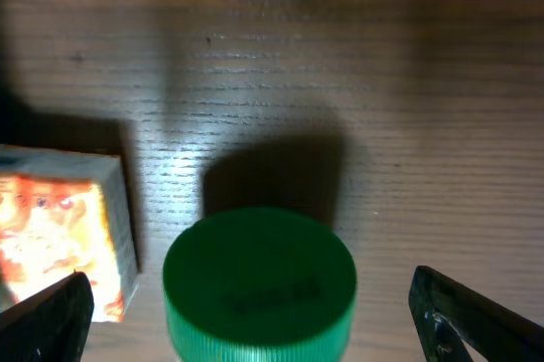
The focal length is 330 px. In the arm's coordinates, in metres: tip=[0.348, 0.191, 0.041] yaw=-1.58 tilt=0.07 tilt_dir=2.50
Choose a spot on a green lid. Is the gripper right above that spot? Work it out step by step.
Green lid: pixel (260, 266)
Where the gripper would land: (244, 293)
Error right in the image ≈ 0.005 m
Error up in the image ≈ -0.003 m
Image right, in the arm's axes = (cos(yaw), sin(yaw)) = (cos(-1.58), sin(-1.58)) = (-0.009, -1.000)
Image up, in the arm's axes = (-sin(yaw), cos(yaw)) = (1.000, -0.009)
Move = error right · image right + error up · image up = 0.005 · (-0.009, -1.000) + (-0.003) · (1.000, -0.009) = (-0.003, -0.005) m
Target = tip + move = (0.348, 0.191) + (-0.003, -0.005) = (0.345, 0.186) m
Length of the move = √((-0.003)² + (-0.005)²) = 0.006 m
Lined up (within 0.02 m)? 0.006 < 0.02, so yes
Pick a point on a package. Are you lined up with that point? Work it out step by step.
Package: pixel (49, 191)
Where the gripper would land: (244, 293)
Error right in the image ≈ -0.067 m
Error up in the image ≈ 0.019 m
Image right, in the arm's axes = (cos(yaw), sin(yaw)) = (cos(-1.58), sin(-1.58)) = (-0.009, -1.000)
Image up, in the arm's axes = (-sin(yaw), cos(yaw)) = (1.000, -0.009)
Move = error right · image right + error up · image up = -0.067 · (-0.009, -1.000) + 0.019 · (1.000, -0.009) = (0.020, 0.067) m
Target = tip + move = (0.348, 0.191) + (0.020, 0.067) = (0.368, 0.258) m
Length of the move = √(0.020² + 0.067²) = 0.070 m
Lined up (within 0.02 m)? 0.070 ≥ 0.02, so no
